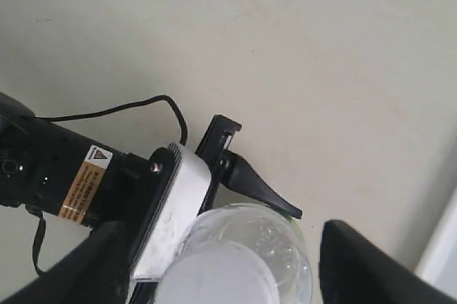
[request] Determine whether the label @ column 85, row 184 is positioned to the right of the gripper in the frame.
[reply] No
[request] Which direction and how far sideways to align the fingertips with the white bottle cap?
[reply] Left by 0.1 inches
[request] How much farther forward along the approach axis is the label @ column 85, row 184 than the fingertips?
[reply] 5.5 inches
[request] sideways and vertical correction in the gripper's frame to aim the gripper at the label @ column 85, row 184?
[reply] Left by 3.5 inches; down by 1.9 inches
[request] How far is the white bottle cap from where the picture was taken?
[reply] 5.1 inches
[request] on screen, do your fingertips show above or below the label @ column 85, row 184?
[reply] Below
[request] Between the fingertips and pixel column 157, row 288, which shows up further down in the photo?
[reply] Pixel column 157, row 288
